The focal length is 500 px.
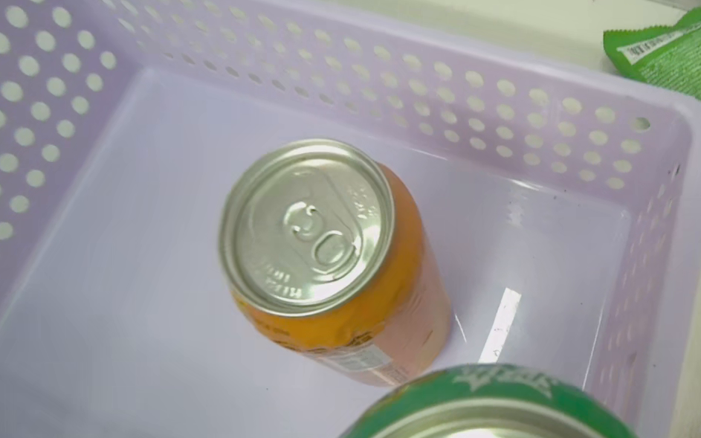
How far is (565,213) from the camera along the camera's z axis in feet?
0.820

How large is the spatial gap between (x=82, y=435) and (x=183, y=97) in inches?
7.21

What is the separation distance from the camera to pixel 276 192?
0.166m

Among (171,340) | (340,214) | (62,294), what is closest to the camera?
(340,214)

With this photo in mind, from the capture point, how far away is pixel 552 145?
8.86 inches

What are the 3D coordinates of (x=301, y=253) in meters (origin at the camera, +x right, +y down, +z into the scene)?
(-0.013, 0.011, 0.158)

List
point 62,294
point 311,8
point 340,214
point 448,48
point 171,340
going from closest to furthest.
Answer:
point 340,214 → point 448,48 → point 311,8 → point 171,340 → point 62,294

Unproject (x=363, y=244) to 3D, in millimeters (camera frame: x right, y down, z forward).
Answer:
(6, 8, 156)

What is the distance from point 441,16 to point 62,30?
215 mm

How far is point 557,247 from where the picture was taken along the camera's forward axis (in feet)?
0.806

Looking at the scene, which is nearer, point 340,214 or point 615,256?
point 340,214

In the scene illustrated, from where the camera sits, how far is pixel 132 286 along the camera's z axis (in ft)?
0.983

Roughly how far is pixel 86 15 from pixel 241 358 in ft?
0.646

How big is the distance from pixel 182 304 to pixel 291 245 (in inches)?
5.91

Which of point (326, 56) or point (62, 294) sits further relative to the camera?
point (62, 294)

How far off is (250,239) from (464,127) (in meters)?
0.129

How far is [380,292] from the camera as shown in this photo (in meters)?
0.154

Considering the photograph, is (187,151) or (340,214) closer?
(340,214)

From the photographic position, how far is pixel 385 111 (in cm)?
26.7

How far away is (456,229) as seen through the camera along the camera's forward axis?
26.3cm

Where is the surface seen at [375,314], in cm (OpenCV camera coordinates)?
(0.9, 2.9, 15.7)

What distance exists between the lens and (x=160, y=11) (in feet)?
0.931

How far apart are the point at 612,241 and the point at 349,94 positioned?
155 mm
